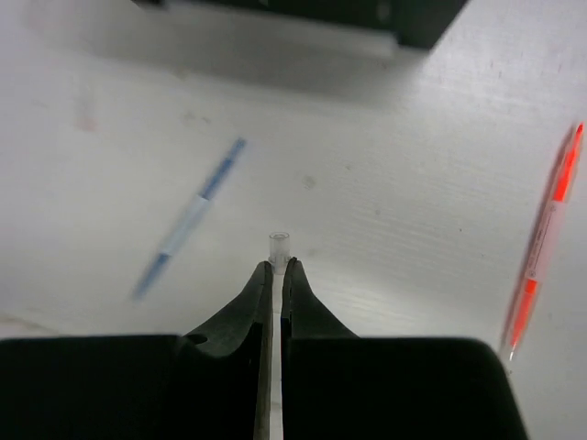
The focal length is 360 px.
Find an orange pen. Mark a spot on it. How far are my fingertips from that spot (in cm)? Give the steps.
Where the fingertips would meet: pixel (282, 269), depth ≈ 14.9 cm
Orange pen: pixel (545, 238), depth ≈ 21.5 cm
Forward = object depth - fingertip depth = 21.5 - 14.9 = 6.6 cm
Right of the fingertips ≈ 15.5 cm
Down from the fingertips ≈ -0.9 cm
Straight-line distance = √(forward² + right² + down²) = √(6.6² + 15.5² + (-0.9)²) = 16.9 cm
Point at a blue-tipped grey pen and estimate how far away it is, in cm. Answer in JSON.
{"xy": [194, 213], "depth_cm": 24.6}
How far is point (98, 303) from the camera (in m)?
0.27
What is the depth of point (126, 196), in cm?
25.2
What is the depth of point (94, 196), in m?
0.26
